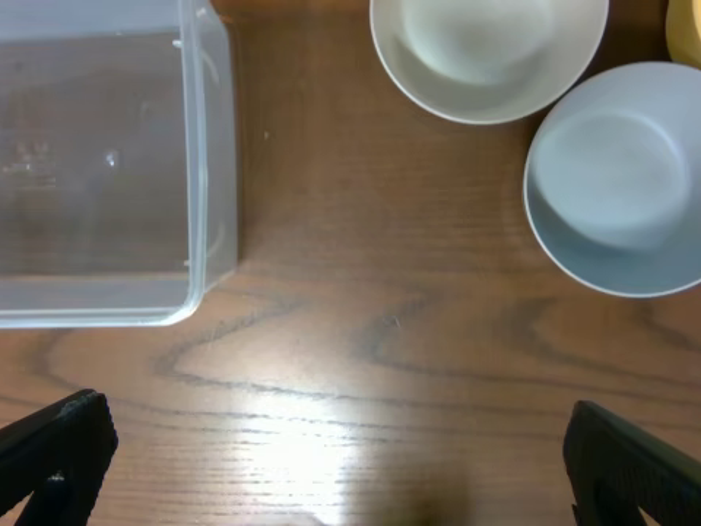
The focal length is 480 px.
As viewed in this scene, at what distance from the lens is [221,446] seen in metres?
0.33

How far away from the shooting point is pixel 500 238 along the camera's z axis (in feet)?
0.99

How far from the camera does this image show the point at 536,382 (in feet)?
1.01

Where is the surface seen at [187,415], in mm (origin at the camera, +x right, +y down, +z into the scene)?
(-113, 106, 325)

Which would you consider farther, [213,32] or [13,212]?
[13,212]

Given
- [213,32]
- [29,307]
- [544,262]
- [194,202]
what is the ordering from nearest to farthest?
[194,202]
[213,32]
[544,262]
[29,307]

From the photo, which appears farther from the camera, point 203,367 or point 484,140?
point 203,367

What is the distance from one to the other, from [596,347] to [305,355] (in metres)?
0.18

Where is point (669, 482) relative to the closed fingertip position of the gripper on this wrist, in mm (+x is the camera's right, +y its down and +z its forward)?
(47, -5, -30)

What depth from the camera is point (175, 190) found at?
30.7 centimetres

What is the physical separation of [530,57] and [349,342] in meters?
0.21

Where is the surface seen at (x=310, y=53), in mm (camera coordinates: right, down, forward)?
(-25, -132, 297)

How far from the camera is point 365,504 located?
0.32 metres

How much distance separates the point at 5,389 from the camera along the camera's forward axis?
332mm

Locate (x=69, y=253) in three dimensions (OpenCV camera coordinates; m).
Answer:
(-0.193, -0.006, 0.317)

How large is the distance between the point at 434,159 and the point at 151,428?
10.48 inches

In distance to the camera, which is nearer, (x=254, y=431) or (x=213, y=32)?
(x=213, y=32)

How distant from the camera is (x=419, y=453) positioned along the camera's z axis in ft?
1.04

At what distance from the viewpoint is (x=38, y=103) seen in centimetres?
30.8

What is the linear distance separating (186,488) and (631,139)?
0.37m

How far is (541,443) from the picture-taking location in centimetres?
31.2

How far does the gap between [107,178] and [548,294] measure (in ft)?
0.97

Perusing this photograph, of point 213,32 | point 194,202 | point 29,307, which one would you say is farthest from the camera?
point 29,307

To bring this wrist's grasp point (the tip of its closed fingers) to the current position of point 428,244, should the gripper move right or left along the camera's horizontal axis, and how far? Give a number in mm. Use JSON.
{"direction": "right", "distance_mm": 53}

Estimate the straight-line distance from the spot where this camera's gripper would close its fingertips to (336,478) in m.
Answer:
0.25

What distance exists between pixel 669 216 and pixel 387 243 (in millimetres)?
169

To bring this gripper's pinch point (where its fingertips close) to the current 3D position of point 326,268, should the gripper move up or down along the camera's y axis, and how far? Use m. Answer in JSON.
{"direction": "up", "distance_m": 0.031}
